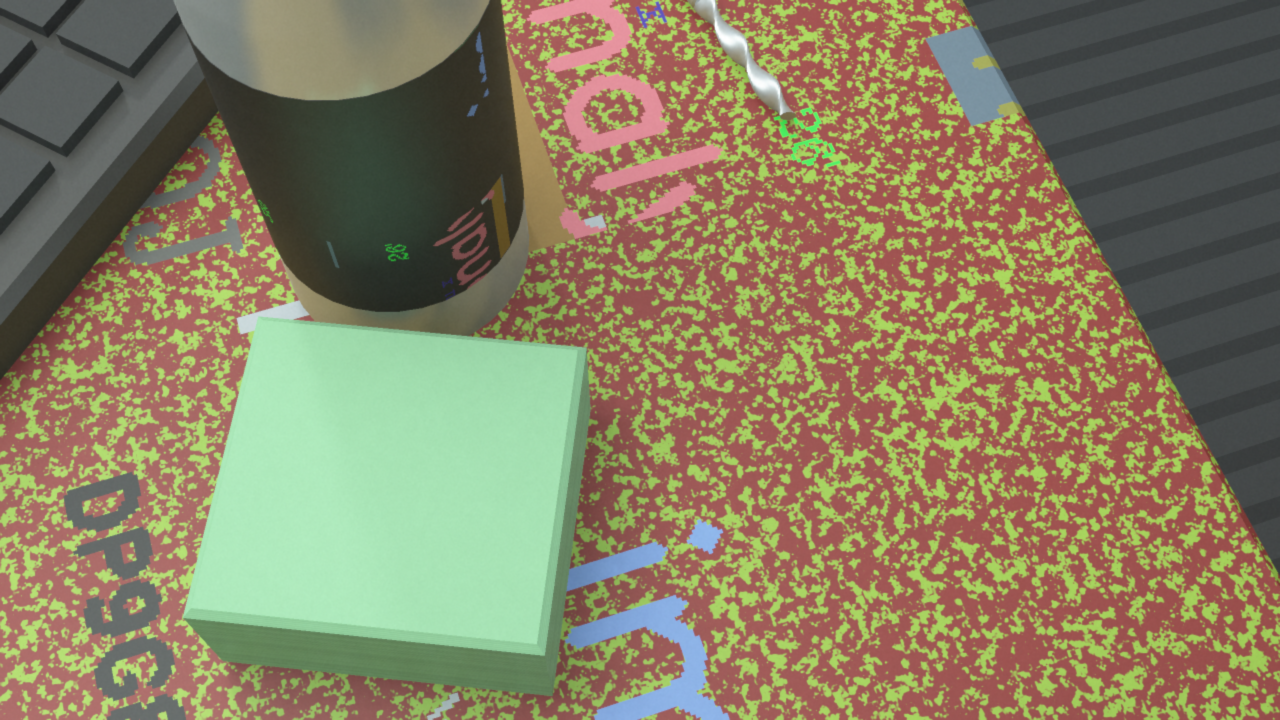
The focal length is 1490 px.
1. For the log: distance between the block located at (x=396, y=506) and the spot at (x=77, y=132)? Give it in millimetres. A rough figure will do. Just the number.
95
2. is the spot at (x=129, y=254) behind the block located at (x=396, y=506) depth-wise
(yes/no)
yes
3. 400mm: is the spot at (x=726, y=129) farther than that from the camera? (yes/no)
no
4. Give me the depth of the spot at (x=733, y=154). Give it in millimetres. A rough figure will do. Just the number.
274
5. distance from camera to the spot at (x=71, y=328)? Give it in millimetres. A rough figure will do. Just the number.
257
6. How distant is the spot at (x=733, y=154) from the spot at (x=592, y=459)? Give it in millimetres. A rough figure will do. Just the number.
66
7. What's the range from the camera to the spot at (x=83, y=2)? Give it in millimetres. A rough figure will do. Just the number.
271
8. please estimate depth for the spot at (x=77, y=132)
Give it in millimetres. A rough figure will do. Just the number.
256
